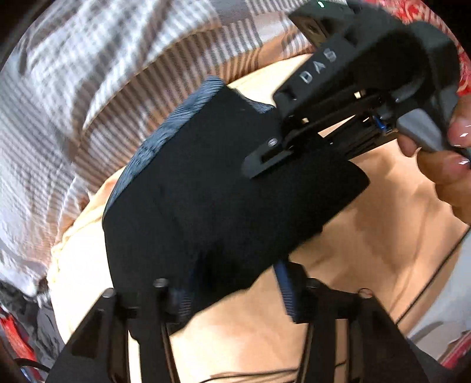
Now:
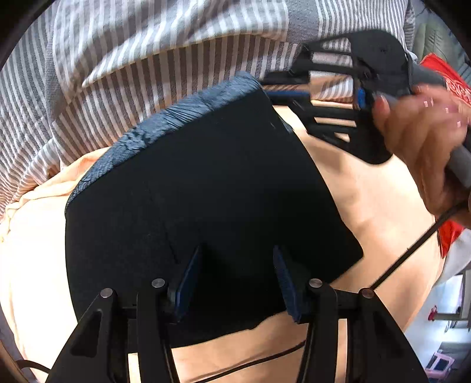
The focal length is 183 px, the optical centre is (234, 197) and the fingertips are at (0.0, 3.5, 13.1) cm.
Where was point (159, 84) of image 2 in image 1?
[142, 103]
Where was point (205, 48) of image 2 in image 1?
[162, 62]
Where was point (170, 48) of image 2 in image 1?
[136, 74]
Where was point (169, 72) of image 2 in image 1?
[145, 91]
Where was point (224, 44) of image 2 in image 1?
[175, 52]
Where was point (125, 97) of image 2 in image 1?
[120, 123]
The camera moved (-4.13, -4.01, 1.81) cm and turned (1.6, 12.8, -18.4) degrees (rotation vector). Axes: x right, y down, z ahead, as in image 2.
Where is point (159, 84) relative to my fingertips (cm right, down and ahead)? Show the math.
Match in image 1: (142, 103)
Lens distortion: large, but it mostly cancels out here
With the camera's turn undone = (142, 103) rotated by (-1.6, -12.8, 18.4) degrees = (127, 64)
Parallax in x = 127 - 159 = -32 px
Pixels from centre = 127 - 234 = -107 px
Depth = (focal length * move right - pixels from centre * move ahead) / parallax = (183 * (-4.13) - (-107) * 1.81) / (-32) = (-755.79 - (-193.67)) / (-32) = -562.12 / (-32) = 17.6 cm
Right of the camera: about -9.1 cm
Down from the camera: about -13.7 cm
Offset = (right, down, depth) - fingertips = (-9.1, -13.7, 17.6) - (0.0, 3.5, 13.1) = (-9.1, -17.2, 4.5) cm
Between the fingers? no
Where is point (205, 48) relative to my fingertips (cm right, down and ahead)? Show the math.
Match in image 1: (162, 62)
Lens distortion: large, but it mostly cancels out here
With the camera's turn undone = (162, 62) rotated by (-1.6, -12.8, 18.4) degrees = (164, 34)
Parallax in x = 164 - 205 = -41 px
Pixels from centre = 164 - 234 = -70 px
Depth = (focal length * move right - pixels from centre * move ahead) / parallax = (183 * (-4.13) - (-70) * 1.81) / (-41) = (-755.79 - (-126.7)) / (-41) = -629.09 / (-41) = 15.3 cm
Right of the camera: about -3.3 cm
Down from the camera: about -16.8 cm
Offset = (right, down, depth) - fingertips = (-3.3, -16.8, 15.3) - (0.0, 3.5, 13.1) = (-3.3, -20.3, 2.2) cm
Between the fingers? no
